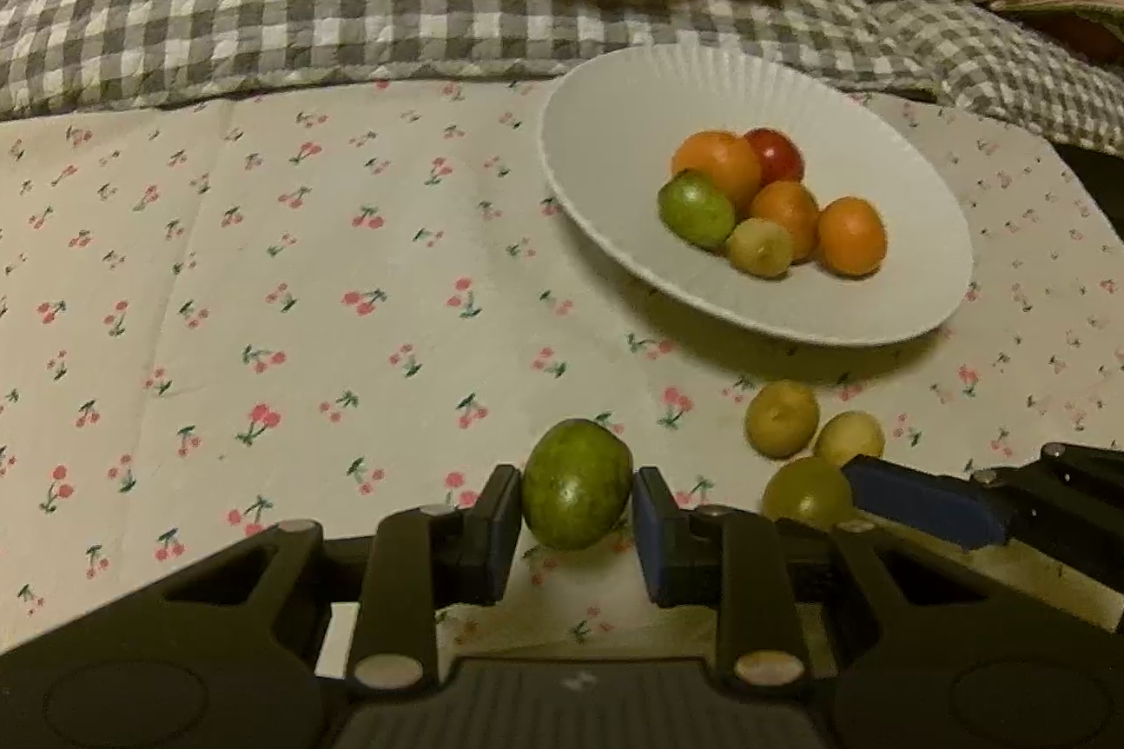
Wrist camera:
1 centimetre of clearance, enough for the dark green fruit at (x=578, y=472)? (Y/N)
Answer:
N
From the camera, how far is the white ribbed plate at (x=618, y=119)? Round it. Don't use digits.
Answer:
thirty-one centimetres
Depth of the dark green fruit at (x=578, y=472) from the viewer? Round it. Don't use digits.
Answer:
fifteen centimetres
